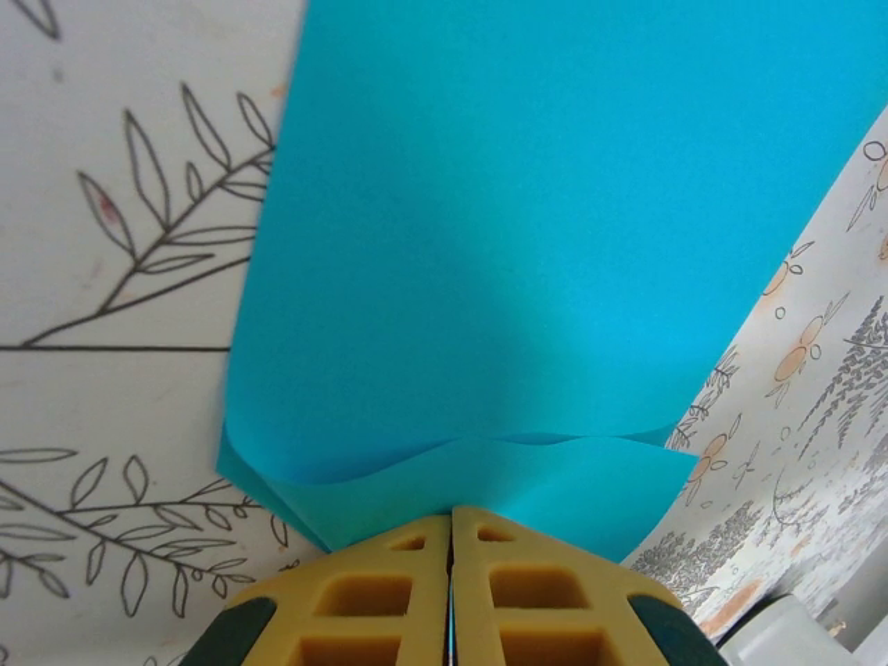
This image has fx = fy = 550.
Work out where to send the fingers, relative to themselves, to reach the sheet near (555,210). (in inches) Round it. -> Right 1 in, up 2 in, forward 0 in
